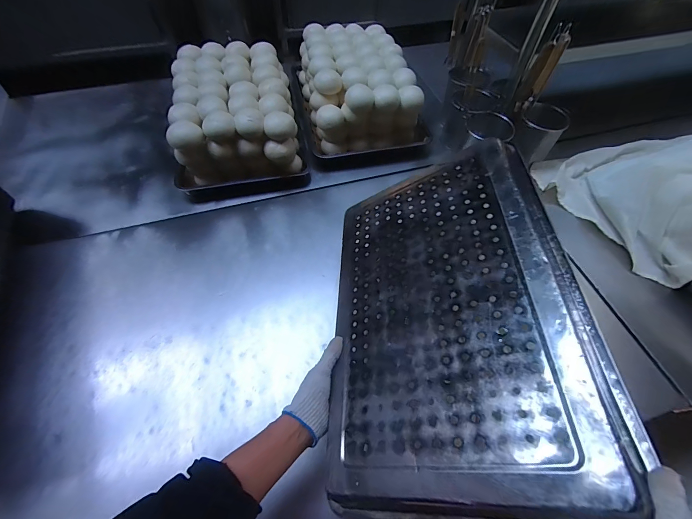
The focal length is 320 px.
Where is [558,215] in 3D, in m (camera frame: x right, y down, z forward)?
(0.620, -0.128, 0.926)

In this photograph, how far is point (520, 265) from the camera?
0.42 meters

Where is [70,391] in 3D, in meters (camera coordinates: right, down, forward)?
(-0.555, 0.267, 0.641)

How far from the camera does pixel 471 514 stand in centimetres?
36.2

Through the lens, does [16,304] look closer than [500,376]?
No

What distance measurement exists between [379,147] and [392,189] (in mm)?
429

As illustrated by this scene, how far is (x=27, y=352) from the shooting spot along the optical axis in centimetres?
69.0

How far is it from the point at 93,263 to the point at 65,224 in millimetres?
199

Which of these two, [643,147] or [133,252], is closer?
[133,252]

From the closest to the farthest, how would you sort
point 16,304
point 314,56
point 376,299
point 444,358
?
point 444,358 → point 376,299 → point 16,304 → point 314,56

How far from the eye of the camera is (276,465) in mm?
427

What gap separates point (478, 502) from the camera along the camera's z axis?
0.33 meters

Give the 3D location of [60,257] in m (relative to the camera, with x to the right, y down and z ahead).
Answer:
(-0.727, -0.004, 0.808)

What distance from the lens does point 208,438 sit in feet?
1.98

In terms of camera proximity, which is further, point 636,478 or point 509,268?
point 509,268

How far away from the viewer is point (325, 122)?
97.0cm

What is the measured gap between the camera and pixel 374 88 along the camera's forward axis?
0.95 meters

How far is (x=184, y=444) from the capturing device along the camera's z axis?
1.968 feet

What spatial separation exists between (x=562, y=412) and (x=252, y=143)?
0.88 metres

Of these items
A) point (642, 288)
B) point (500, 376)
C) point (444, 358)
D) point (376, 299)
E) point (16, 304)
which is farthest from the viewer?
point (642, 288)

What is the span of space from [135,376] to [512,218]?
782 millimetres

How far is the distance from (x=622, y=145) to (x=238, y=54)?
53.77 inches

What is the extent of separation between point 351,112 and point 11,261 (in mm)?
996
